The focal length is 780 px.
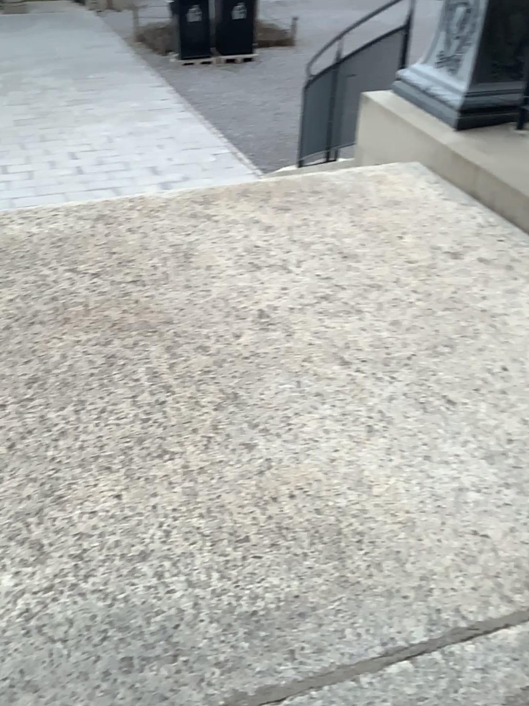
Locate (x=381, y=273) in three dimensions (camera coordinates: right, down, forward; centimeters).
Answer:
(44, -30, 290)

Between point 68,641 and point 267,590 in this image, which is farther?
point 267,590

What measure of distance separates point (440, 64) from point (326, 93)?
670 millimetres

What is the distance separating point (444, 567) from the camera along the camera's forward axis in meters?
1.77

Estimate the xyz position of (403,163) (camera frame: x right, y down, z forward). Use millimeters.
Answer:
(705, -959, 3905)

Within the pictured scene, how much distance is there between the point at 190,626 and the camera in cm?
162

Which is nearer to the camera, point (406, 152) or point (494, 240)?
point (494, 240)

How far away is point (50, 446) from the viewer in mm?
2047

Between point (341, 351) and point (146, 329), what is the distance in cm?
64

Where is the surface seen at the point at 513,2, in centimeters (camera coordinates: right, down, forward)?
(116, -163, 354)

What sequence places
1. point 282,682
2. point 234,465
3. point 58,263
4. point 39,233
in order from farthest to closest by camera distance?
1. point 39,233
2. point 58,263
3. point 234,465
4. point 282,682

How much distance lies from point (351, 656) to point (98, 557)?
23.1 inches

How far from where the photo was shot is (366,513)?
1897 mm

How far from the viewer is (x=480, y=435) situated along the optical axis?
2.15 m

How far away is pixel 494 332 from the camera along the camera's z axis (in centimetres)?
258

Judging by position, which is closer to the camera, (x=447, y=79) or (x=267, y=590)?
(x=267, y=590)

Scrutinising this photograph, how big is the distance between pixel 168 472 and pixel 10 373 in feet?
2.15

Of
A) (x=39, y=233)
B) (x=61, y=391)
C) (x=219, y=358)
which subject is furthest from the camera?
(x=39, y=233)

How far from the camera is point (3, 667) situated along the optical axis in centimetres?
153

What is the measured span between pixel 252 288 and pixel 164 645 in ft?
4.76

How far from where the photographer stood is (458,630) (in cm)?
164

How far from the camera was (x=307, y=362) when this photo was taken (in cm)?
241

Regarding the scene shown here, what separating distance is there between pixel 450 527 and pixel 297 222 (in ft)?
5.61
